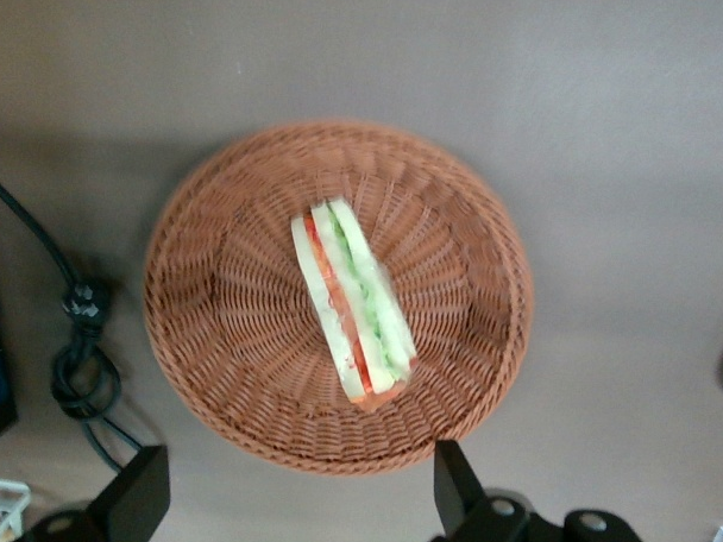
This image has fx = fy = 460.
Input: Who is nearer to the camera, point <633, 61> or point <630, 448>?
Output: point <633, 61>
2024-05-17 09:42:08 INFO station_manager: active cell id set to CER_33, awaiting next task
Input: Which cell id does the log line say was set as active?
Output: CER_33
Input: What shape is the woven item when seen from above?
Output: Round
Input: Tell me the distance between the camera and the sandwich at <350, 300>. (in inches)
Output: 12.0 inches
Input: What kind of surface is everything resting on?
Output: Things are resting on a plain, smooth grey surface.
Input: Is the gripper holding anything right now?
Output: No, the gripper's jaws are open and nothing is held between them.
